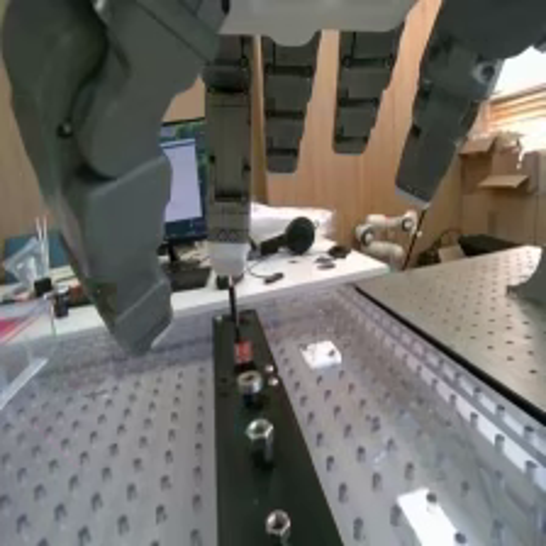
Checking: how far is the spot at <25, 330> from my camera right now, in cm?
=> roughly 45.2 centimeters
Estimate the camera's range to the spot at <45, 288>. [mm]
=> roughly 1099 millimeters
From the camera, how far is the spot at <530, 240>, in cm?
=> roughly 257.4 centimeters
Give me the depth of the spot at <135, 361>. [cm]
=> roughly 44.2 centimeters
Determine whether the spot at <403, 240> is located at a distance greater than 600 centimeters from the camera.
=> no
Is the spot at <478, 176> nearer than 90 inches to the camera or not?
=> no
